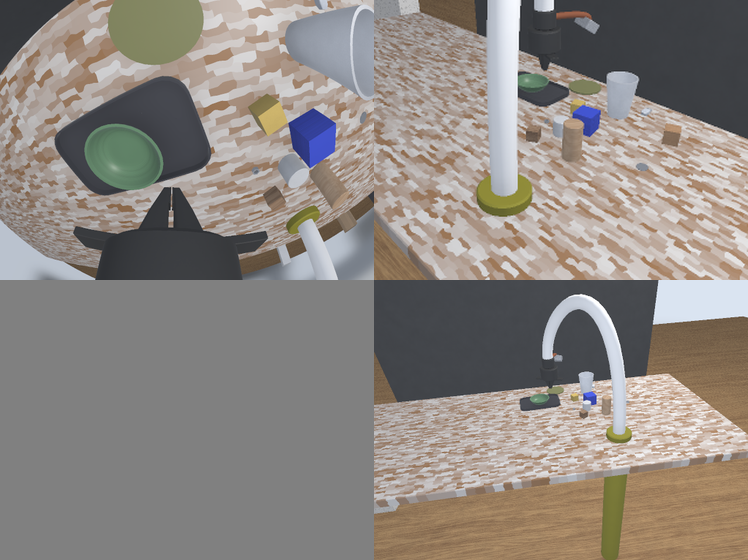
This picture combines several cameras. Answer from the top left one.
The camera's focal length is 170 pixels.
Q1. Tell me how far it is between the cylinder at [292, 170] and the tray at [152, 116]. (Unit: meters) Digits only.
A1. 0.184

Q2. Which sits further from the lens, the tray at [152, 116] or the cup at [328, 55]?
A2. tray

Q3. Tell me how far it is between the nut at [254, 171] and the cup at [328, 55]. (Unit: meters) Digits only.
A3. 0.167

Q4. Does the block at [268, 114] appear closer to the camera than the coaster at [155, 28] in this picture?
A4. No.

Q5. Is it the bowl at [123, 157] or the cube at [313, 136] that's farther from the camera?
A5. bowl

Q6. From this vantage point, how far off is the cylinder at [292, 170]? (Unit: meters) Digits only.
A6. 0.187

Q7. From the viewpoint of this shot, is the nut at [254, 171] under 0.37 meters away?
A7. Yes.

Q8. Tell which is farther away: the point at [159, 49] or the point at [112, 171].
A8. point at [112, 171]

